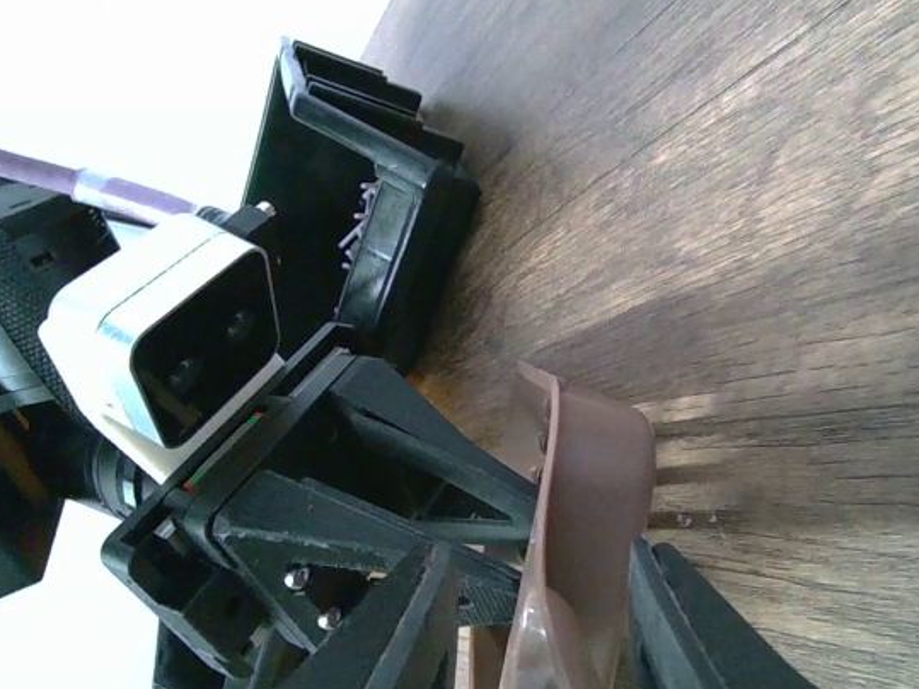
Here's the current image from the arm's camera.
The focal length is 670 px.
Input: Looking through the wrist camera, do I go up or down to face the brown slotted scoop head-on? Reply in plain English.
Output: In image space, the end effector points at the brown slotted scoop after moving down.
